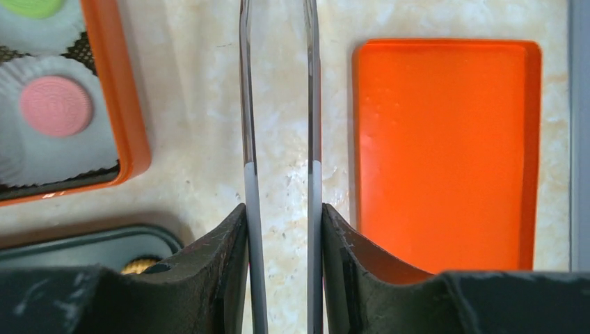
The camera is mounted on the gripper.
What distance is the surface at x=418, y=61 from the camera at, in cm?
29.0 cm

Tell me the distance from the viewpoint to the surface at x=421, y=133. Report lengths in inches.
11.8 in

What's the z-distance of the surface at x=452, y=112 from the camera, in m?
0.304 m

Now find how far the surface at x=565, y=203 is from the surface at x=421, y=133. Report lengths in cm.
21.6 cm

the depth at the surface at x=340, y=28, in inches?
10.7 in

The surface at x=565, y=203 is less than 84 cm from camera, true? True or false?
true

